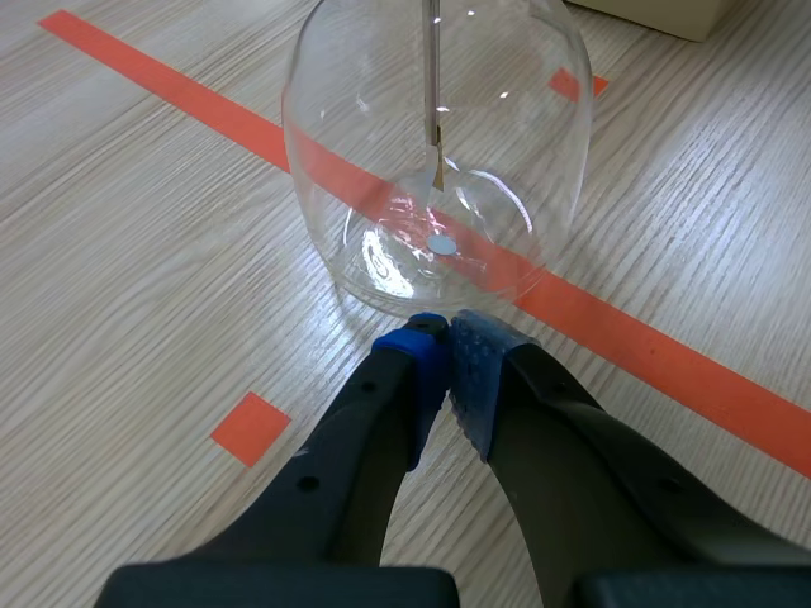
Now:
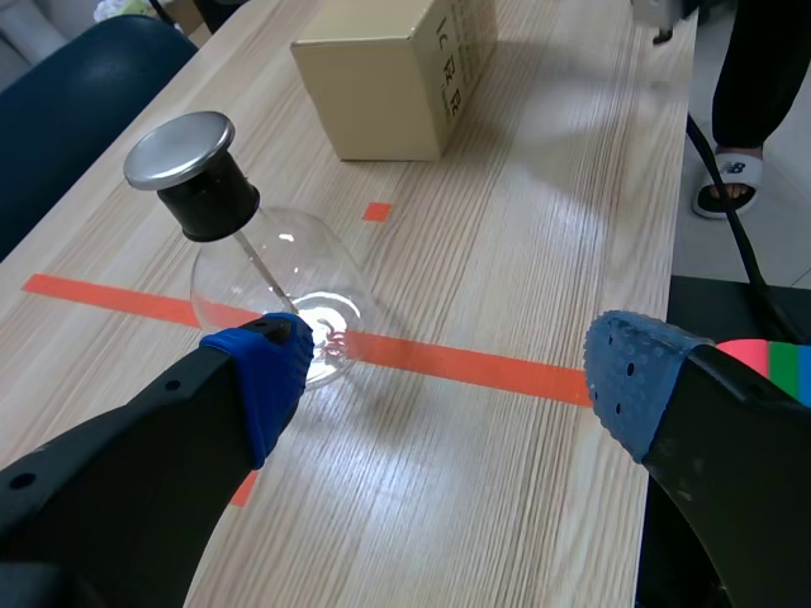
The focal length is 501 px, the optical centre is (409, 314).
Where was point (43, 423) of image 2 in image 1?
[0, 212]
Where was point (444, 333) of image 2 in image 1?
[665, 309]
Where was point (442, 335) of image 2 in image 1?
[662, 311]
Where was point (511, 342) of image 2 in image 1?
[789, 371]
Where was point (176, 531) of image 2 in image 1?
on the gripper
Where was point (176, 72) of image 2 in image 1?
out of view
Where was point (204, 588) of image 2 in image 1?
hidden
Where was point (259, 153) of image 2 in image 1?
out of view
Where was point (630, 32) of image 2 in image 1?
out of view
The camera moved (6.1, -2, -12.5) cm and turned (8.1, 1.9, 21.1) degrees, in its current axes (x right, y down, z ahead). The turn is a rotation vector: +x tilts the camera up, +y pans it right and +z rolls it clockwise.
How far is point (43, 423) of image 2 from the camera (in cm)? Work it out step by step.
Match in image 1: (0, 212)
Lens distortion: small
Without the rotation = (0, 212) rotated by (-8.1, -1.9, -21.1) degrees = (-26, 442)
Disparity in x = -26 - 43 = -69 px
Pixels from centre = -26 - 409 = -435 px
Depth = (focal length * move right - pixels from centre * move ahead) / disparity = (501 * 6.1 - (-435) * (-12.5)) / (-69) = (3056.1 - 5437.5) / (-69) = -2381.4 / (-69) = 34.5 cm
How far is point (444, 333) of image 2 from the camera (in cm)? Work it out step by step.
Match in image 1: (665, 309)
Lens distortion: small
Without the rotation = (665, 309) rotated by (-8.1, -1.9, -21.1) degrees = (638, 291)
Disparity in x = 638 - 444 = 194 px
Pixels from centre = 638 - 409 = 229 px
Depth = (focal length * move right - pixels from centre * move ahead) / disparity = (501 * 6.1 - 229 * (-12.5)) / 194 = (3056.1 - (-2862.5)) / 194 = 5918.6 / 194 = 30.5 cm
